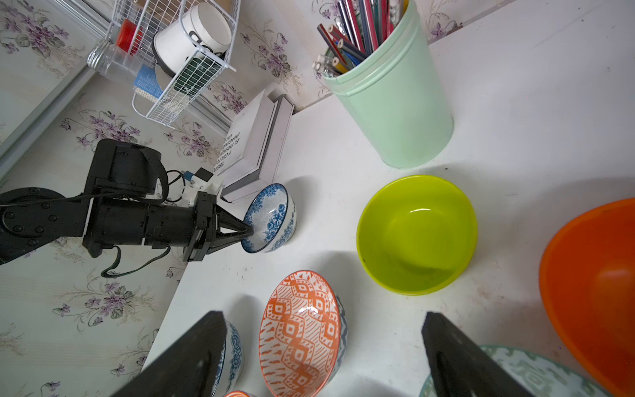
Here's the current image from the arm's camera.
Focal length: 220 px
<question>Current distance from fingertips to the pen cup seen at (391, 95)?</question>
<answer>Around 8 inches to the pen cup seen at (391, 95).</answer>
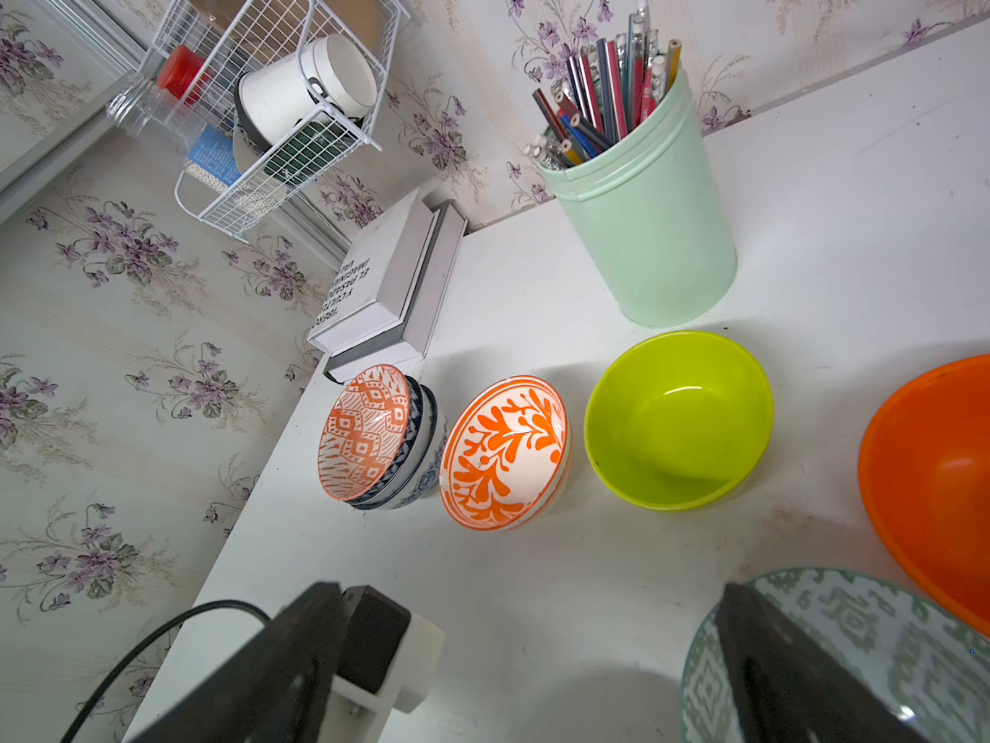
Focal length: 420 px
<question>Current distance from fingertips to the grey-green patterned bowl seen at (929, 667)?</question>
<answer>Around 7 inches to the grey-green patterned bowl seen at (929, 667).</answer>
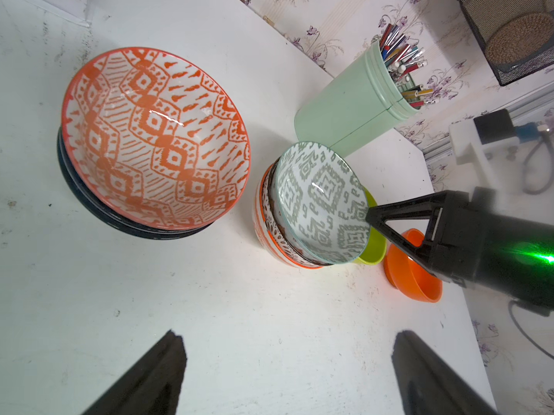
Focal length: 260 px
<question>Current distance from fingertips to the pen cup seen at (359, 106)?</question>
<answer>Around 12 inches to the pen cup seen at (359, 106).</answer>
